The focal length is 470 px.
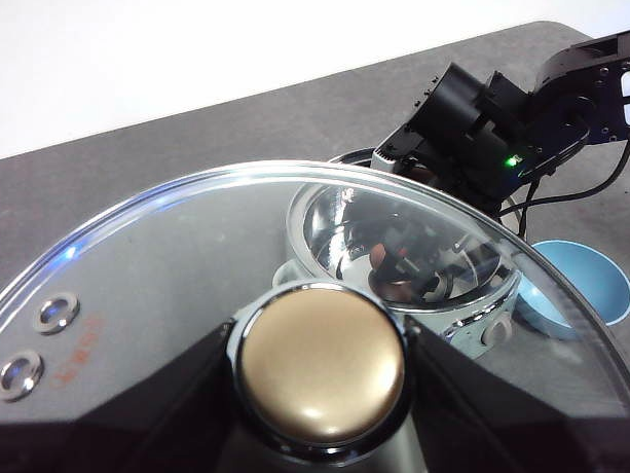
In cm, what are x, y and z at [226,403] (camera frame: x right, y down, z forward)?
(-2.1, 4.0, 11.2)

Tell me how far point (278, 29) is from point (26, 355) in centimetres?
80.9

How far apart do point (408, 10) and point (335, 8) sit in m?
0.17

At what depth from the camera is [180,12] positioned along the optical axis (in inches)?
29.91

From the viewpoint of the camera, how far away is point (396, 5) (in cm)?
92.2

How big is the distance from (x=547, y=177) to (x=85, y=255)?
2.296ft

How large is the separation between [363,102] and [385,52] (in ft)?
0.59

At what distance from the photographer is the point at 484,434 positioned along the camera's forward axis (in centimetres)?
7.8

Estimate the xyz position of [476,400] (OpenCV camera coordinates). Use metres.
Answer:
(0.029, 0.030, 0.084)

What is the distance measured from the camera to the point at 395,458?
0.374 ft

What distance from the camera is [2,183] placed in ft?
2.50

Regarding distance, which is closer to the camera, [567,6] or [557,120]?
[557,120]

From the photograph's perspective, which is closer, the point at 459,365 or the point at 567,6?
the point at 459,365

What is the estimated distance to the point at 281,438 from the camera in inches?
3.71

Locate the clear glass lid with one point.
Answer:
(159, 268)

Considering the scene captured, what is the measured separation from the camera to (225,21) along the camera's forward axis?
0.80 metres

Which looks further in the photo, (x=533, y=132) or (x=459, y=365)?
(x=533, y=132)

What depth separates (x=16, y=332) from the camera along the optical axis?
0.16 m
